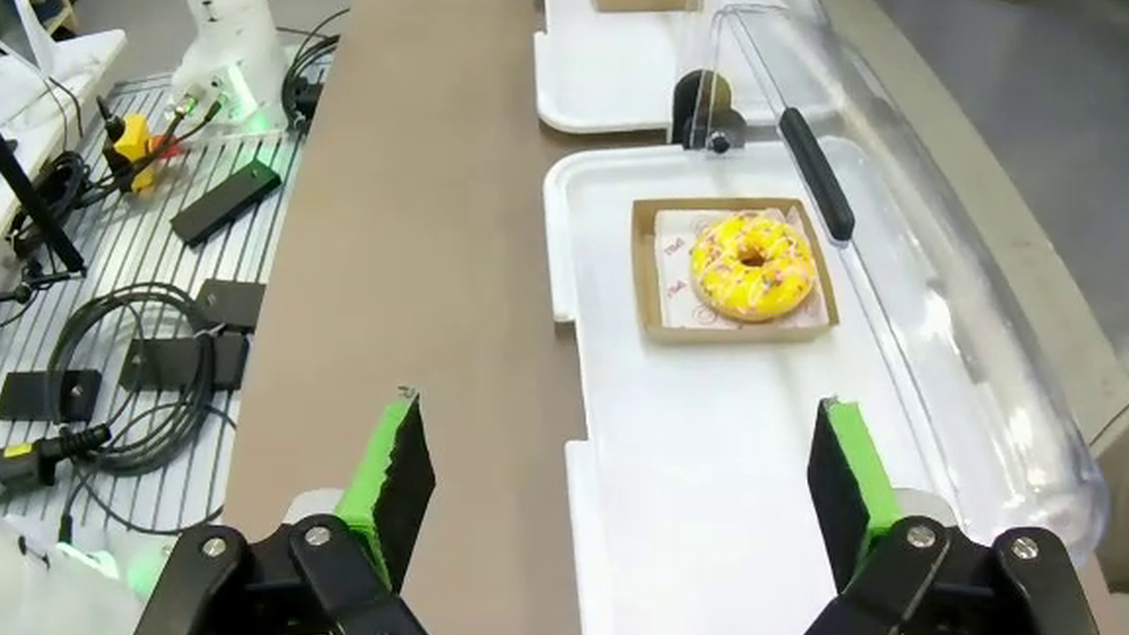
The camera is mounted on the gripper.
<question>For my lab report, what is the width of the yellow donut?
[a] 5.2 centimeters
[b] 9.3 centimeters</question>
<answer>[b] 9.3 centimeters</answer>
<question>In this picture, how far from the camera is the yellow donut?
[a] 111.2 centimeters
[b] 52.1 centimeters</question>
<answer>[b] 52.1 centimeters</answer>
